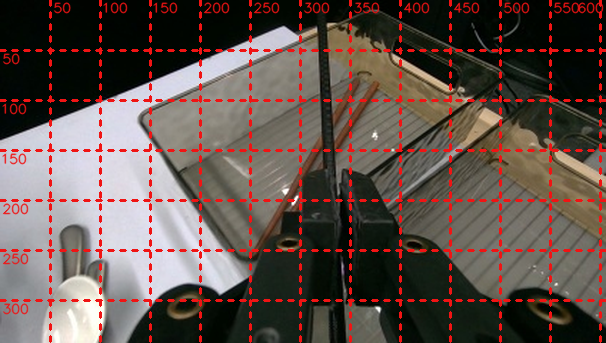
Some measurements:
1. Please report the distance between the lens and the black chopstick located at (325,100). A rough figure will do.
125 mm
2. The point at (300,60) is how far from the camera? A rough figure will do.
310 mm
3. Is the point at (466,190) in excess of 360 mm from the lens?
no
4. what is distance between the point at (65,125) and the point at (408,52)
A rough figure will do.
387 mm
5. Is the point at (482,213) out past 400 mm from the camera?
no
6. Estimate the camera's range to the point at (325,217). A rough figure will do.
74 mm
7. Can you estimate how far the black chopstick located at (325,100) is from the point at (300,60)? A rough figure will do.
203 mm
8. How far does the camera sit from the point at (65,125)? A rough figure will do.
341 mm
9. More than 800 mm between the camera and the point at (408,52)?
no
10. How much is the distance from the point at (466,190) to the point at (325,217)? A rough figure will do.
245 mm
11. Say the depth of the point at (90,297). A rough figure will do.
199 mm
